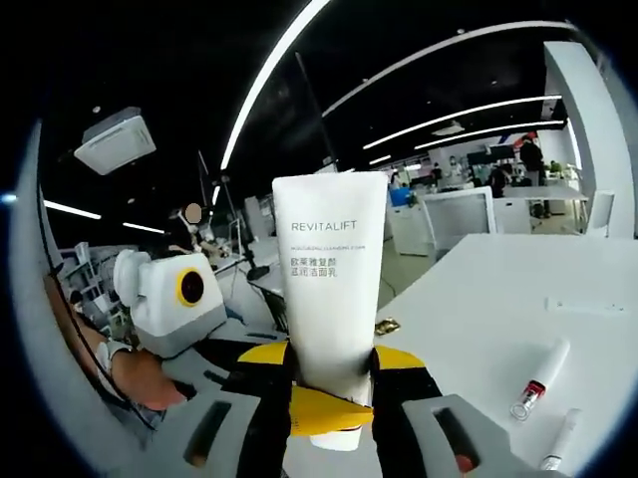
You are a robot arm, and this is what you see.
1. Looking from the camera, how much further away is the spot at 229,294 than the spot at 355,378? No need to be exact. Reply in plain English.
The spot at 229,294 sits deeper in the scene than the spot at 355,378, by 143 centimetres.
2. Looking from the camera, how much further away is the spot at 458,370 than the spot at 219,376? No need to be exact. Reply in plain English.
The spot at 458,370 sits deeper in the scene than the spot at 219,376, by 18 centimetres.
3. Quick sanity check: the spot at 434,158 more than 900 centimetres out from the camera? (Y/N)
N.
4. the spot at 170,310 further than 7 centimetres from cam
(Y/N)
Y.
5. distance from camera to the spot at 289,355? No need to be exact. Reply in plain English.
Measured from the camera, the spot at 289,355 is 10 centimetres away.
